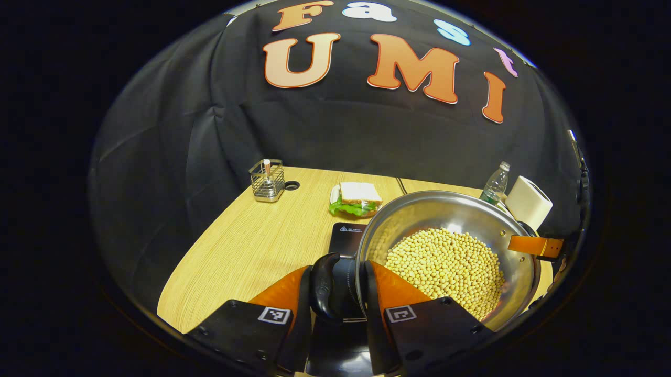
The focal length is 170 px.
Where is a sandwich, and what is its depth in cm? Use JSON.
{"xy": [355, 197], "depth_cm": 42.8}
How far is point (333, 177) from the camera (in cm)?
61.4
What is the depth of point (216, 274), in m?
0.219
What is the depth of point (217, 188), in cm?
60.2
